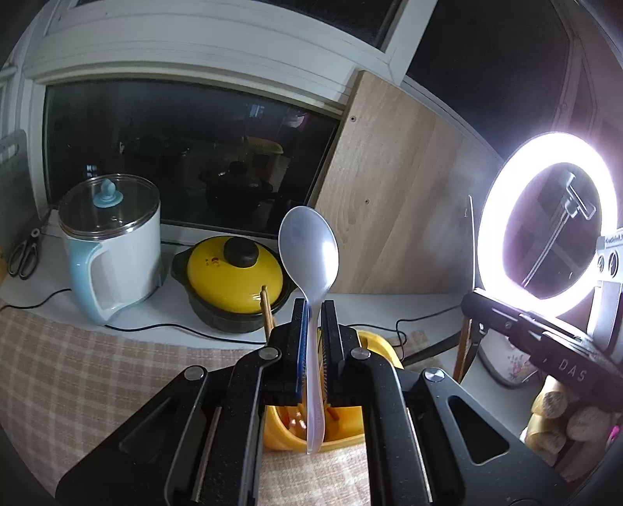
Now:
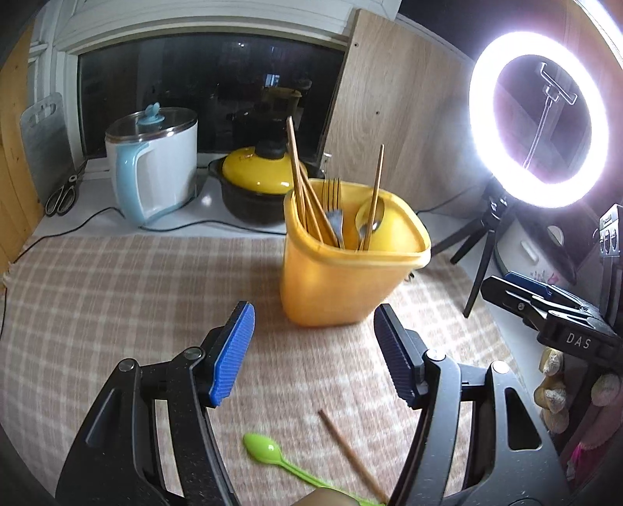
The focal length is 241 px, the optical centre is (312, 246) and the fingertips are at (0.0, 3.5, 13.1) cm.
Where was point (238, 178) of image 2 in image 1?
[204, 288]
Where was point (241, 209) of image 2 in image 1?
[208, 318]
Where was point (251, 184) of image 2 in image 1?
[217, 298]
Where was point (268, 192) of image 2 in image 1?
[235, 311]
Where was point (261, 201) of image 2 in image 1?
[227, 318]
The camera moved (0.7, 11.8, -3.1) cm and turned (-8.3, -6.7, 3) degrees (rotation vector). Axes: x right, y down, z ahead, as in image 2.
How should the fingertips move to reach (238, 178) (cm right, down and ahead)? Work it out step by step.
In image 1: (204, 288)
Lens distortion: too large to triangulate
Depth ≈ 33.1 cm
Right of the camera ≈ -10.8 cm
Down from the camera ≈ -10.0 cm
Offset = (right, down, depth) − fingertips = (-10.8, -10.0, 33.1) − (0.0, 3.5, 13.1) = (-10.8, -13.5, 20.0) cm
Would closing now pinch that exact spot? no
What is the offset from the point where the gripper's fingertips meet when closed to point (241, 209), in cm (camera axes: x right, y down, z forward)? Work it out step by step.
In image 1: (208, 318)
Lens distortion: too large to triangulate
Depth ≈ 35.8 cm
Right of the camera ≈ -11.0 cm
Down from the camera ≈ -5.7 cm
Offset = (right, down, depth) − fingertips = (-11.0, -5.7, 35.8) − (0.0, 3.5, 13.1) = (-11.0, -9.2, 22.7) cm
Would closing now pinch that exact spot? no
